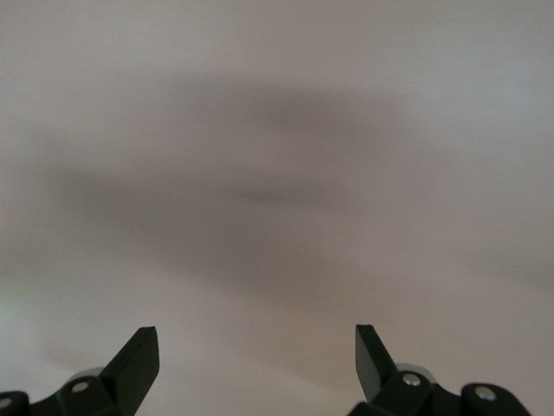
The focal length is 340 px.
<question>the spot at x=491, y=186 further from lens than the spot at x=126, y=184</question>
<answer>No.</answer>
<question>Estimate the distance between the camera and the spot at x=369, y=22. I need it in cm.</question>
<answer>31.1</answer>
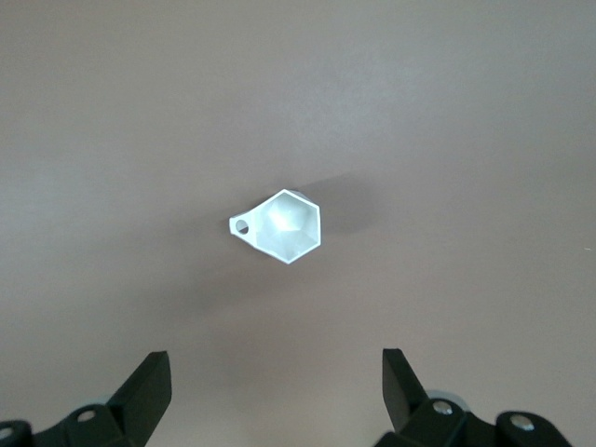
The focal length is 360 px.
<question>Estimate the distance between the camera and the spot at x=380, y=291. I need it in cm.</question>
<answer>52.7</answer>
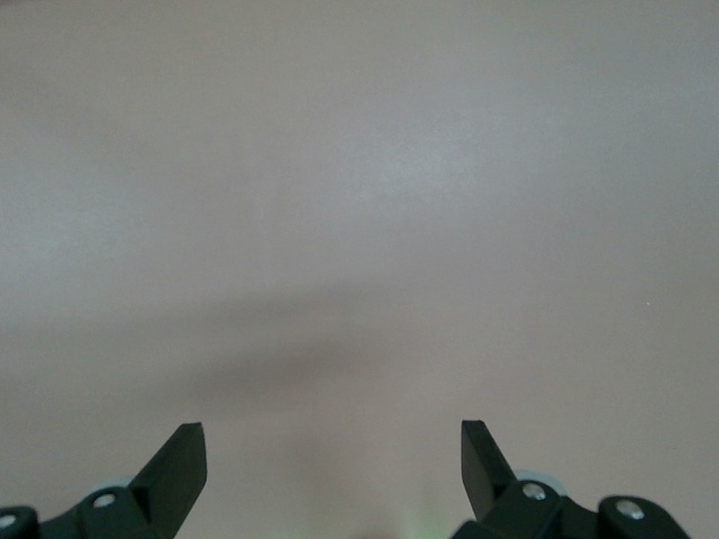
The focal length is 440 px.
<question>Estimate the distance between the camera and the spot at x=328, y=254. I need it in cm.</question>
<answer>65.1</answer>
